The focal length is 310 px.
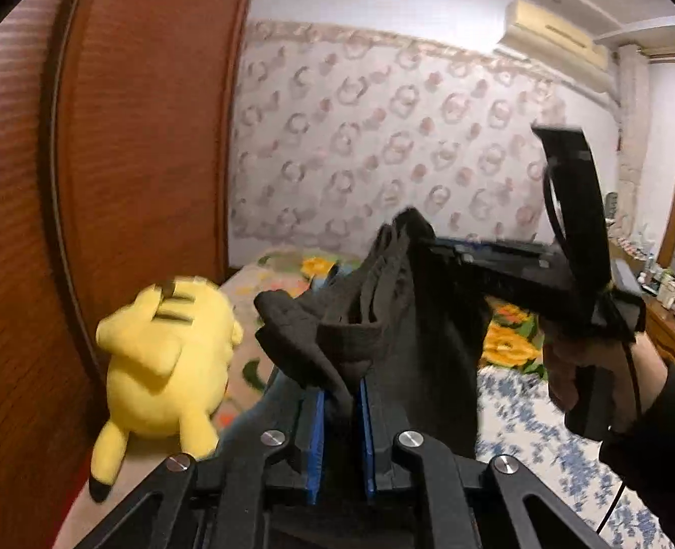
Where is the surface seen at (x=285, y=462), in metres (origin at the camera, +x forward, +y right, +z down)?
(0.066, -0.013, 0.046)

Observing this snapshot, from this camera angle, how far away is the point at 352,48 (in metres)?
1.591

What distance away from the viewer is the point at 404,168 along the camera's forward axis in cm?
186.7

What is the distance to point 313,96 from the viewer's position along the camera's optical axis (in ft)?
5.707

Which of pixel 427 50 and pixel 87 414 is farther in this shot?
pixel 427 50

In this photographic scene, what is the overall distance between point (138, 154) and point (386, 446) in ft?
2.492

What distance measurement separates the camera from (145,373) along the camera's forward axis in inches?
15.39

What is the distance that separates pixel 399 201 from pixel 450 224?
1.226 ft

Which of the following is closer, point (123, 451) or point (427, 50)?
point (123, 451)

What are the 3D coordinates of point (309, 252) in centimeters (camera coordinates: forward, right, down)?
(138.1, -12.3, -10.0)

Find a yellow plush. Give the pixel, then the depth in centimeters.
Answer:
(166, 363), 39.2 centimeters

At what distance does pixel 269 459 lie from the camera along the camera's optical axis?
0.209 ft

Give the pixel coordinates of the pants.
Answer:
[402,318]

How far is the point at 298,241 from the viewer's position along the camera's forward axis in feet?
6.944

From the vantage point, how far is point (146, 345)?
398 mm

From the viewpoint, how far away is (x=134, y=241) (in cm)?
61.5

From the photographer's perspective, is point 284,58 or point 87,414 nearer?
point 87,414

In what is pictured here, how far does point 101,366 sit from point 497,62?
2.431 m

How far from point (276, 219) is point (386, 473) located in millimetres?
2110
